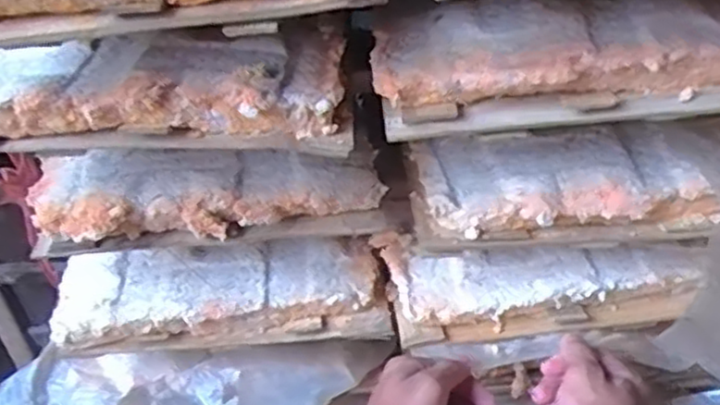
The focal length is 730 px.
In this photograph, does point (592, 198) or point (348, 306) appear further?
point (348, 306)

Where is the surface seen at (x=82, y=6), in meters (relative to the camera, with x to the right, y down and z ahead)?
(-0.138, -0.098, 0.362)

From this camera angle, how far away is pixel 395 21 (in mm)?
460

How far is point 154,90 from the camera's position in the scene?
0.399 meters

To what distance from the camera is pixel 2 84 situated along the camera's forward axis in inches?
16.57

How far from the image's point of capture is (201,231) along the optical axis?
47.4 cm

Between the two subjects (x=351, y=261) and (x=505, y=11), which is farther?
(x=351, y=261)

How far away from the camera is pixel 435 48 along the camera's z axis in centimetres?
43.3

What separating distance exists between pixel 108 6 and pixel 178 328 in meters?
0.236

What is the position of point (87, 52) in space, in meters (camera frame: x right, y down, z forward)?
(-0.163, -0.090, 0.437)

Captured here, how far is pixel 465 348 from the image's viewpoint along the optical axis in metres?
0.505

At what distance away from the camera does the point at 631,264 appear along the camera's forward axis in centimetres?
51.2

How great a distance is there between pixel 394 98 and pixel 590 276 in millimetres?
195

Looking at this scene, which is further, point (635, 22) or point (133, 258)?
point (133, 258)

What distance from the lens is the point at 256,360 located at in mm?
546

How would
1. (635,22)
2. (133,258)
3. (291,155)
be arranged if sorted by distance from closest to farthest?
(635,22) → (291,155) → (133,258)

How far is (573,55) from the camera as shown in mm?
403

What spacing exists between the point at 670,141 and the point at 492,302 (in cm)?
16.1

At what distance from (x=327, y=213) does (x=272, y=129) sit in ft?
0.309

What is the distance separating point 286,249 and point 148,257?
4.07 inches

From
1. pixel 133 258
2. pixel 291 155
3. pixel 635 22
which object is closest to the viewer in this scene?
pixel 635 22

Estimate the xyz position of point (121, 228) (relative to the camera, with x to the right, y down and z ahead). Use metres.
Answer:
(-0.155, 0.017, 0.475)

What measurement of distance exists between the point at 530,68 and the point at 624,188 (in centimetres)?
11.1
